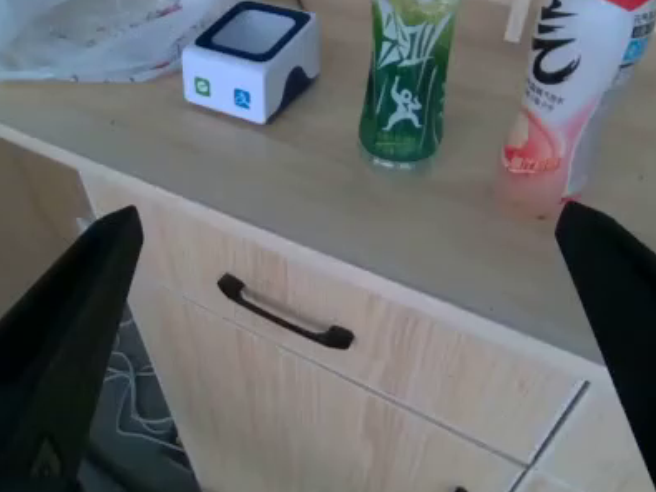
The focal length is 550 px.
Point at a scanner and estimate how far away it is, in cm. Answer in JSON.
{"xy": [253, 59], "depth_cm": 49.1}
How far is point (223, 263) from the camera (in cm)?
47.7
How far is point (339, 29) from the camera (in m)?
0.670
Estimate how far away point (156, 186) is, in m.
0.475
